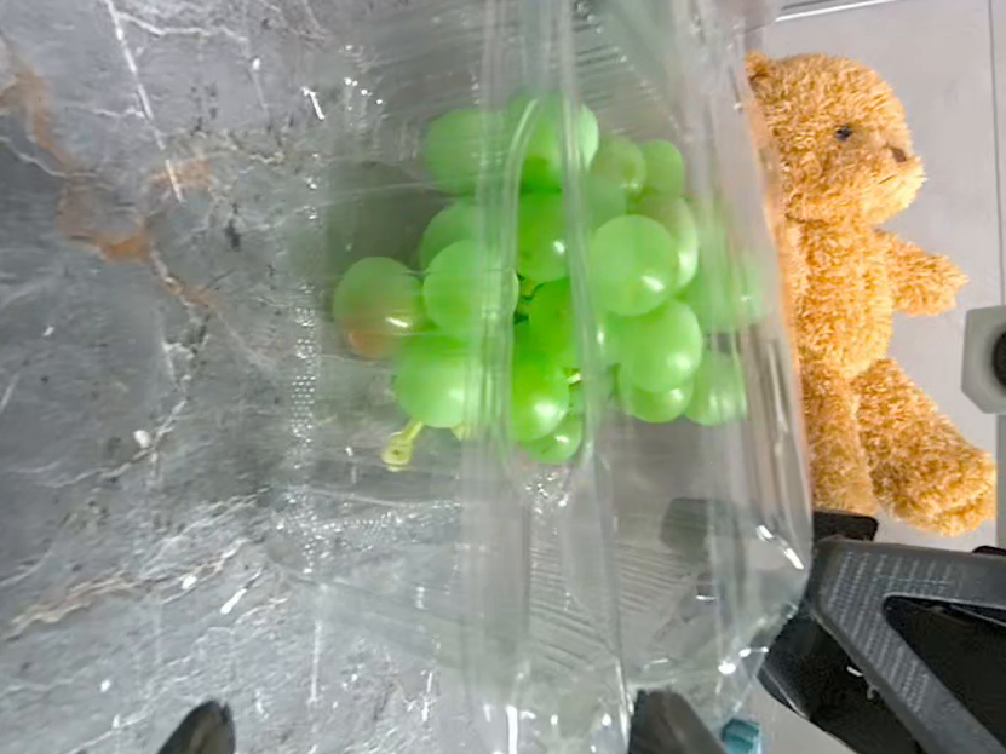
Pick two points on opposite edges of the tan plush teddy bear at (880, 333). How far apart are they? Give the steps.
True size ≈ 27.9 cm
Opposite edges: (839, 58), (909, 521)
Size in pixels = √((909 − 839)² + (521 − 58)²) = 468 px
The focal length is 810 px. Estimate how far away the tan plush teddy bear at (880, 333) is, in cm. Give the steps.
Depth = focal length × true size ÷ size in pixels = 810 × 27.9 ÷ 468 = 48.3 cm
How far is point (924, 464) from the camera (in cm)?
50.9
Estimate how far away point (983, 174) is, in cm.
66.7
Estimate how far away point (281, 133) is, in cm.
15.8
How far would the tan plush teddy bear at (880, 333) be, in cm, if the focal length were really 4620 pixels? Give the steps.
Depth = focal length × true size ÷ size in pixels = 4620 × 27.9 ÷ 468 = 275.4 cm
